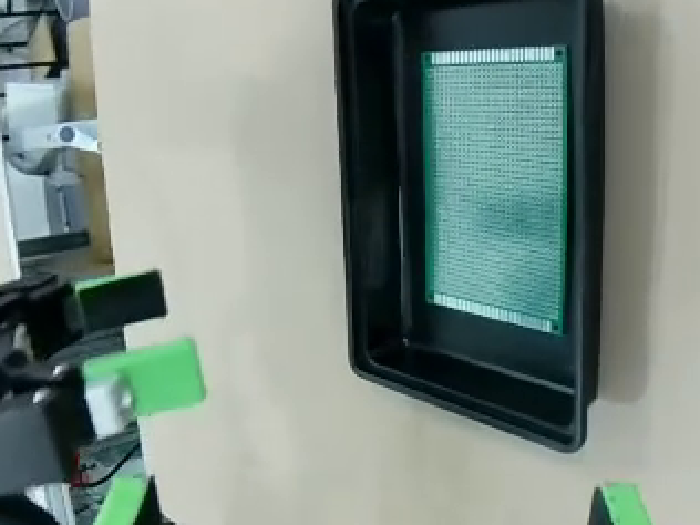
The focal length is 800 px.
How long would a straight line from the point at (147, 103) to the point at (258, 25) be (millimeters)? Estimated: 155 mm.
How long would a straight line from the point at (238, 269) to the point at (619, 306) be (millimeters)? Estimated: 276 mm.
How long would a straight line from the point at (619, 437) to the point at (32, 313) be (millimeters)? Estimated: 249 mm.
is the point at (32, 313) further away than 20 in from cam Nope
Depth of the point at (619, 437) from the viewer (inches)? Roughly 12.3 in from the viewpoint.
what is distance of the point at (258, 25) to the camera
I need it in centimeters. Roughly 45.4 cm.
